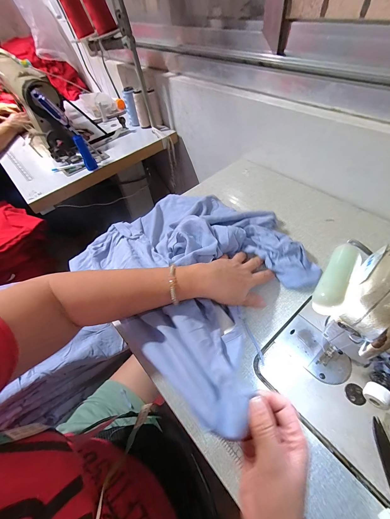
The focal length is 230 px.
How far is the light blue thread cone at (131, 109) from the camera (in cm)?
82.5
